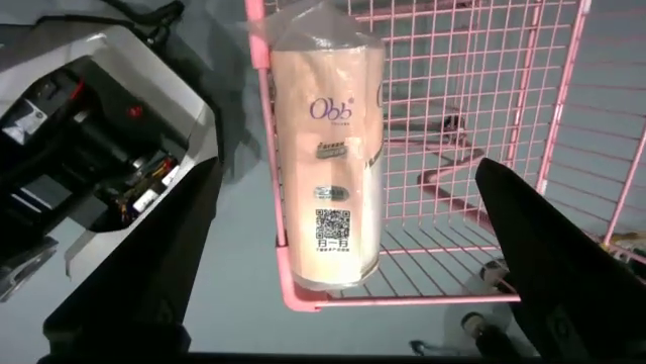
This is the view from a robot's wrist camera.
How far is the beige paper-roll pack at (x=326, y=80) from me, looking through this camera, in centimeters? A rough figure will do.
Maybe 21 centimeters.
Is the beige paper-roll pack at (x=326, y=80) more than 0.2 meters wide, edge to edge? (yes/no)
no
